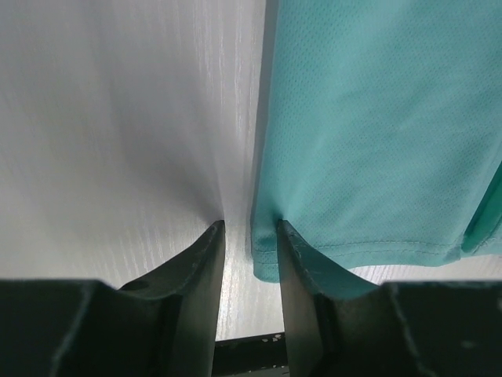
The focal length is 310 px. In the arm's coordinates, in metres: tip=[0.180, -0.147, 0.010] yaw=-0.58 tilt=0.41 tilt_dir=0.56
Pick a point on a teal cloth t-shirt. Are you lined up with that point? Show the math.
Teal cloth t-shirt: at (382, 157)
Spot straight below the gripper: (247, 220)
Offset right in the image ≈ 0.065 m
Offset up in the image ≈ 0.031 m
Image right, in the arm's axes = (cos(yaw), sin(yaw)) = (cos(-0.58), sin(-0.58)) = (0.836, -0.548)
Image up, in the arm's axes = (-sin(yaw), cos(yaw)) = (0.548, 0.836)
Move = offset right × image right + offset up × image up = 0.065 × (0.836, -0.548) + 0.031 × (0.548, 0.836) = (0.071, -0.010) m
Target = tip + move = (0.180, -0.147) + (0.071, -0.010) = (0.251, -0.157) m
Length of the move = √(0.071² + (-0.010)²) = 0.072 m
Lined up (within 0.02 m)? 0.072 ≥ 0.02, so no
